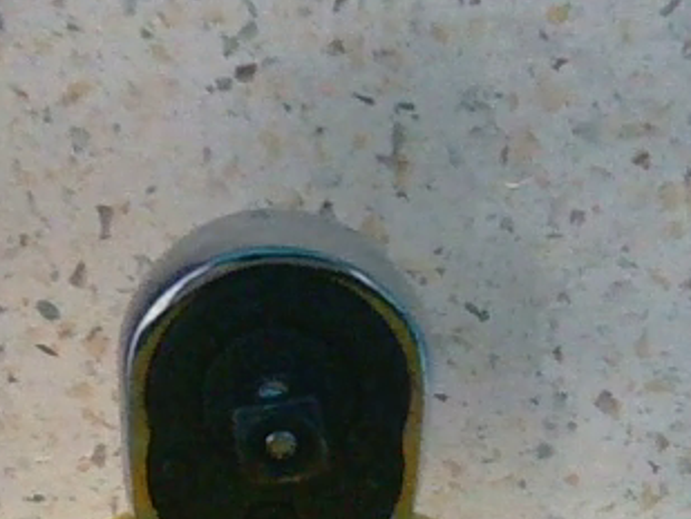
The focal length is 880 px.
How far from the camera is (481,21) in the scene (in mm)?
113

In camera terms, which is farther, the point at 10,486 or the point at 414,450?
the point at 10,486

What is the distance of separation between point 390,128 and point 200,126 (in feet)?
0.083

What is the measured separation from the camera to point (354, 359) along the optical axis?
0.079 meters

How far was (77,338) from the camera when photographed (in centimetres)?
12.1

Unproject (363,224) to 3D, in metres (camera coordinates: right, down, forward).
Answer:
(0.002, -0.005, 0.117)

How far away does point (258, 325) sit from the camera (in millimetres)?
79

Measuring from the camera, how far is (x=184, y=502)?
0.254 feet

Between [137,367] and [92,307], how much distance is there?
4.6cm

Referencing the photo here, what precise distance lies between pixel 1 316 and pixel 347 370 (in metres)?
0.064

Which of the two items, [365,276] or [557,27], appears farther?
[557,27]

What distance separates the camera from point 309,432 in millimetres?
78

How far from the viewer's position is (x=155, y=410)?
77 millimetres

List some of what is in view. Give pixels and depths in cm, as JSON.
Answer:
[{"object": "small ratchet wrench", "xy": [271, 412], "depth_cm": 7.7}]

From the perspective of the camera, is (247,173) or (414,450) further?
(247,173)

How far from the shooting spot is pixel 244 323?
0.079 m

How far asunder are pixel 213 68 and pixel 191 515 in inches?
2.39

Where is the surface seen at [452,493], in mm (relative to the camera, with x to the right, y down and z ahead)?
(15, 32, 123)
